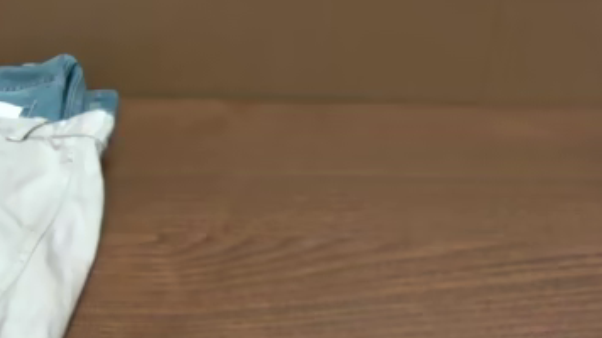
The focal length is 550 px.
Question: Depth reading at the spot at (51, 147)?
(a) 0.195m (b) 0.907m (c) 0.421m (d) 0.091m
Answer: (c) 0.421m

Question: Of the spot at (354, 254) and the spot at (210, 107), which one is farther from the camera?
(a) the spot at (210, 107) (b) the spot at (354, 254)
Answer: (a) the spot at (210, 107)

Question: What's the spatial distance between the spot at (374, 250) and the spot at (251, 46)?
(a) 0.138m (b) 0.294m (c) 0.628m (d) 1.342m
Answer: (b) 0.294m

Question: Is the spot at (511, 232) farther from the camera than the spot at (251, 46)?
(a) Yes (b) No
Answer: (b) No

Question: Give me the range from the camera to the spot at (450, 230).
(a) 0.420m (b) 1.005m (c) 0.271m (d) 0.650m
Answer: (a) 0.420m

